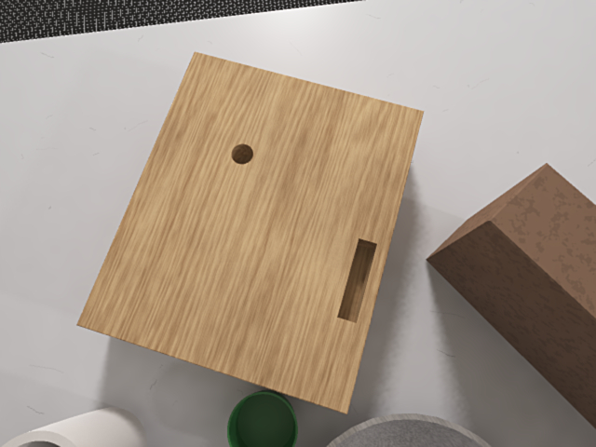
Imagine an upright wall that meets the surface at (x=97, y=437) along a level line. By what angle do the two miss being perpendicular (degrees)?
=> 90
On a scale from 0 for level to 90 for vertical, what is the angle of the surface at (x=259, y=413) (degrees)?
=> 0
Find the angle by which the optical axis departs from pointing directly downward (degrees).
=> 15
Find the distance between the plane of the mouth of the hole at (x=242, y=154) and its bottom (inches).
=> 0.7
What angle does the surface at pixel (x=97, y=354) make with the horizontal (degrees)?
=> 0
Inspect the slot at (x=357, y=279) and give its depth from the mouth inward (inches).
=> 0.6
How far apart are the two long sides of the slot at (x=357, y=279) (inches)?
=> 0.4
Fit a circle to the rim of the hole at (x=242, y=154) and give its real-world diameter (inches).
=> 0.5
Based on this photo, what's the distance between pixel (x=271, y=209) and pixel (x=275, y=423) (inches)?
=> 4.9
